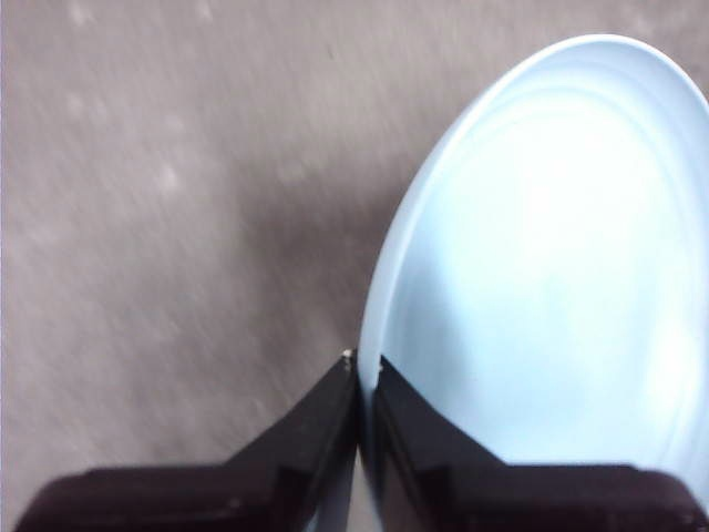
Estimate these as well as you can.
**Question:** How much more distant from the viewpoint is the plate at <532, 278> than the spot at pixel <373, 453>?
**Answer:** Around 6.7 cm

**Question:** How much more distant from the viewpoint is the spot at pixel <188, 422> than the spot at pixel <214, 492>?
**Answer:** Around 20.0 cm

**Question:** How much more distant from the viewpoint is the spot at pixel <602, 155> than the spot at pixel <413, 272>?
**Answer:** Around 3.8 cm

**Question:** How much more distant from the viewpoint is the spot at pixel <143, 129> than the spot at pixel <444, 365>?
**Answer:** Around 16.1 cm

